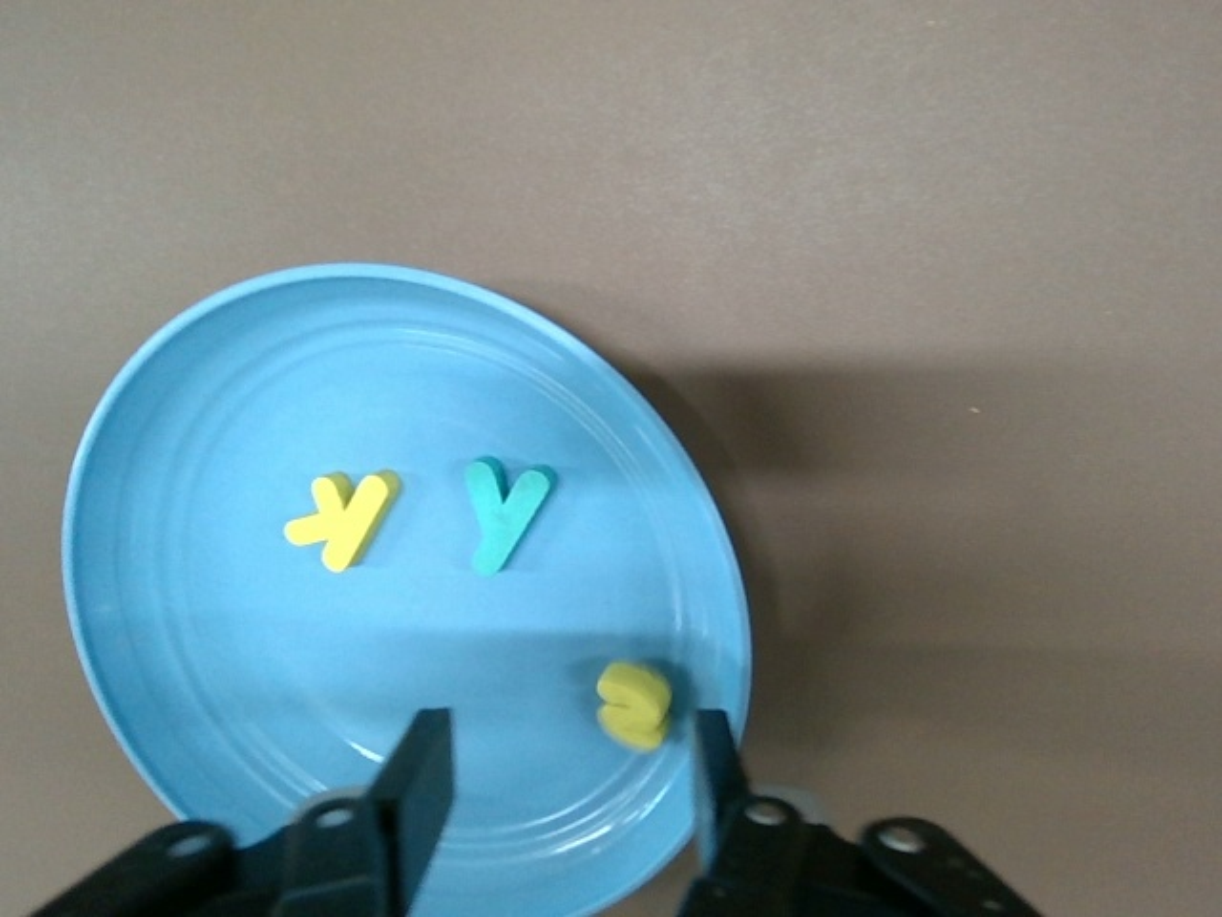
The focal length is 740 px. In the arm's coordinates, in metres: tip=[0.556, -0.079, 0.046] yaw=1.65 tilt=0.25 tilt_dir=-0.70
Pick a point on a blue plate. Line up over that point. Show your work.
Blue plate: at (230, 631)
Where the gripper would land: (608, 647)
Offset right in the image: about -0.118 m
Offset up in the image: about -0.004 m
Image right, in the arm's axes = (cos(yaw), sin(yaw)) = (cos(1.65), sin(1.65)) = (-0.079, 0.997)
Image up, in the arm's axes = (-sin(yaw), cos(yaw)) = (-0.997, -0.079)
Move = offset right * image right + offset up * image up = -0.118 * (-0.079, 0.997) + (-0.004) * (-0.997, -0.079) = (0.013, -0.117) m
New position = tip + move = (0.556, -0.079) + (0.013, -0.117) = (0.569, -0.196) m
Length of the move = sqrt(0.013^2 + (-0.117)^2) = 0.118 m
Already lined up (within 0.02 m)? 0.118 >= 0.02, so no
